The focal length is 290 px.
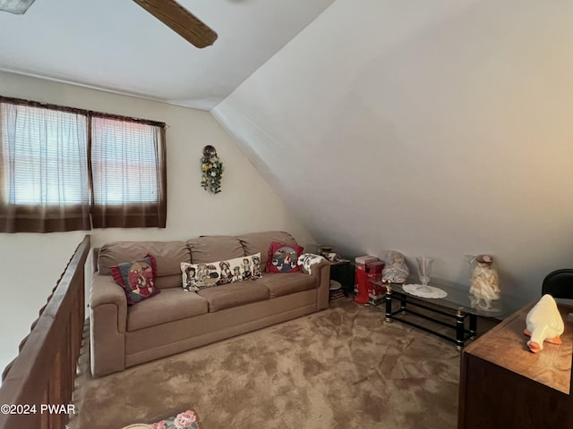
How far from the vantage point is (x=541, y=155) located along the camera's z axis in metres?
1.72

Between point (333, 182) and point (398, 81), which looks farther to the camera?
point (333, 182)

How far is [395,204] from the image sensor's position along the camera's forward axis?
289 centimetres

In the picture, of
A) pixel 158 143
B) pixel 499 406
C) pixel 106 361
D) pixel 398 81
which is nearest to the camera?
pixel 499 406

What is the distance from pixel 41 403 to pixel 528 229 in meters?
3.00

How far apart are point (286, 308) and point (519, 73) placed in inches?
107

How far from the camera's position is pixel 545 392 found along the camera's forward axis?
1.18 meters

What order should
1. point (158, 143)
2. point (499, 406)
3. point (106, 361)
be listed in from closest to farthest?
point (499, 406)
point (106, 361)
point (158, 143)

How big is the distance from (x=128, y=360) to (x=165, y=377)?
359 millimetres

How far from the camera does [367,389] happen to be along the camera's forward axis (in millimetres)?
2055

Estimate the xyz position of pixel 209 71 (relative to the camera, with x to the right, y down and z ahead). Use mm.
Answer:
(-667, -1229, 2457)

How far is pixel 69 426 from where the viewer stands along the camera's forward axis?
5.57 ft

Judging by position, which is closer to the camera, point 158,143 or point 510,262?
point 510,262

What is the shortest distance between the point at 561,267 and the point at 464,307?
0.81m

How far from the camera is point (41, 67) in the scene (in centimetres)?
240

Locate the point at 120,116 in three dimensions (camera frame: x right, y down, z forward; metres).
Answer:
(-1.75, -1.03, 3.00)

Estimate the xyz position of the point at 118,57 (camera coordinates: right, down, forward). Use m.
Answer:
(-1.30, -1.21, 2.20)

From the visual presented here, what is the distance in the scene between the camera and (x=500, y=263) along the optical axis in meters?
2.70

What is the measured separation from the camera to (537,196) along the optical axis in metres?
1.96

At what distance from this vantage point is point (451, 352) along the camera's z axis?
101 inches

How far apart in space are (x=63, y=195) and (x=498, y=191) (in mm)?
3757

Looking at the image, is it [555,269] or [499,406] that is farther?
[555,269]

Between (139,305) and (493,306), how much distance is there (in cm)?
325
